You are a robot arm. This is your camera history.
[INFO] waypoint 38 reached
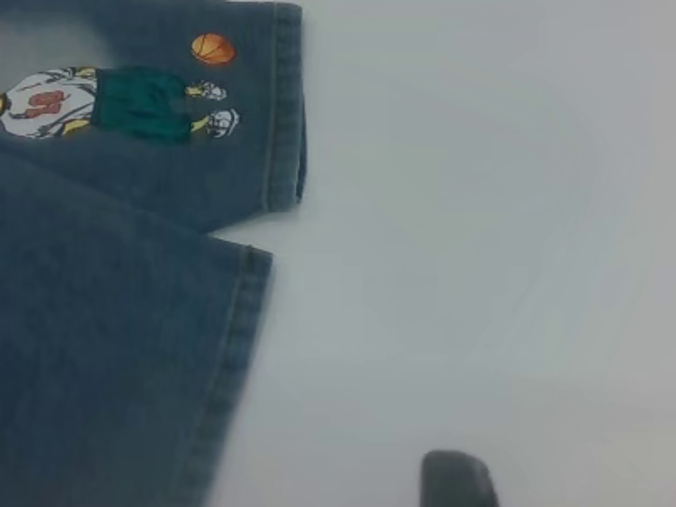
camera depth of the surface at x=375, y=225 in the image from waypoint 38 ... 580 mm
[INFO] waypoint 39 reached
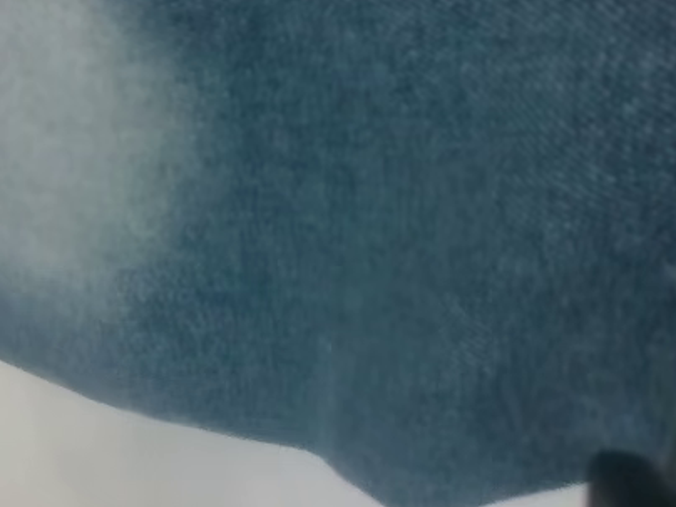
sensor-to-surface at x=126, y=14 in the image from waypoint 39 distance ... 177 mm
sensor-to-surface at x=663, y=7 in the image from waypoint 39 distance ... 125 mm
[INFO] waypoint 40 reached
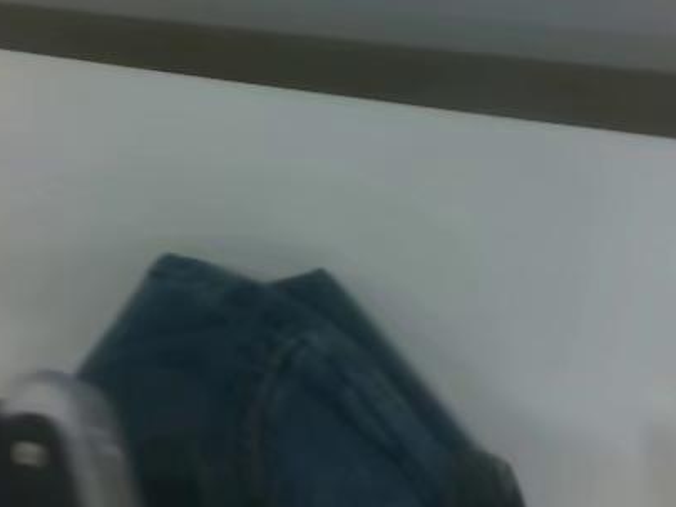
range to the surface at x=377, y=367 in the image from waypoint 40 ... 465 mm
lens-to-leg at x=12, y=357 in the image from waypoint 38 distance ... 500 mm
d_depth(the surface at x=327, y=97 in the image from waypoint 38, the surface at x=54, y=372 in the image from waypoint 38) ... 152 mm
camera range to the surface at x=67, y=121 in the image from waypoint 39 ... 198 mm
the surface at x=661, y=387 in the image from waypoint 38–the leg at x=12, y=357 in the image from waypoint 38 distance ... 323 mm
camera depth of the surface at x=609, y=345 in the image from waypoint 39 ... 145 mm
